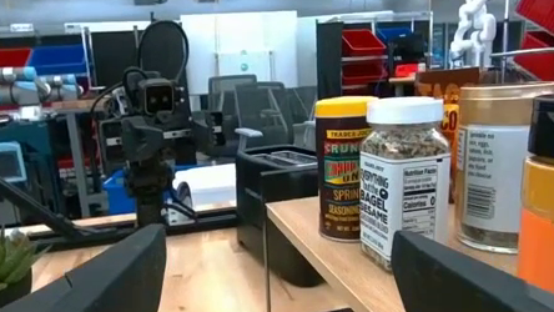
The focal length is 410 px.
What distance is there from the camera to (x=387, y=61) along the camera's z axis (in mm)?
4797

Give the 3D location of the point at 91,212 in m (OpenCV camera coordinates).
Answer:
(-1.229, 0.375, 2.572)

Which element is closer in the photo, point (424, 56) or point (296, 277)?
point (296, 277)

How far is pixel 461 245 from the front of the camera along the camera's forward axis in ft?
0.97

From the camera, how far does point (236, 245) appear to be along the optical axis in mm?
692

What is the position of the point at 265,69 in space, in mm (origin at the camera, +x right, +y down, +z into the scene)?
(-154, -1031, 4903)

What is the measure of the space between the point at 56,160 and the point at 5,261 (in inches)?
93.84

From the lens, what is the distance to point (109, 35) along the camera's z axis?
12.427 feet

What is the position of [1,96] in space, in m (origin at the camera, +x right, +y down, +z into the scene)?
(-1.753, -0.380, 2.449)

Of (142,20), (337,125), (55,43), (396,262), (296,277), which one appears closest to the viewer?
(396,262)

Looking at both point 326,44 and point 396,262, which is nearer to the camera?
point 396,262

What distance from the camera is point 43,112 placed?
2609mm

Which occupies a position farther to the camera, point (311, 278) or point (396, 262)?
point (311, 278)

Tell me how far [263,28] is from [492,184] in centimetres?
486.3

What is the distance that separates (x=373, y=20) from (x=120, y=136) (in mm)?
5292

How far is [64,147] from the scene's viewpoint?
269.6 centimetres

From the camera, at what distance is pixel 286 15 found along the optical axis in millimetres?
4945

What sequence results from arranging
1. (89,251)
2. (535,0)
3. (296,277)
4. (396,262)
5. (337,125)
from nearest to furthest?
(396,262) → (337,125) → (296,277) → (89,251) → (535,0)

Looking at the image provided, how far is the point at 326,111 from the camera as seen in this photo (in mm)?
302

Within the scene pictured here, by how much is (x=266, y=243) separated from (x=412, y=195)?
260 millimetres

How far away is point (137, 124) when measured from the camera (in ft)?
1.71

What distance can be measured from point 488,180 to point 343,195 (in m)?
0.10

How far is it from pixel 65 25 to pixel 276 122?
2.87 metres
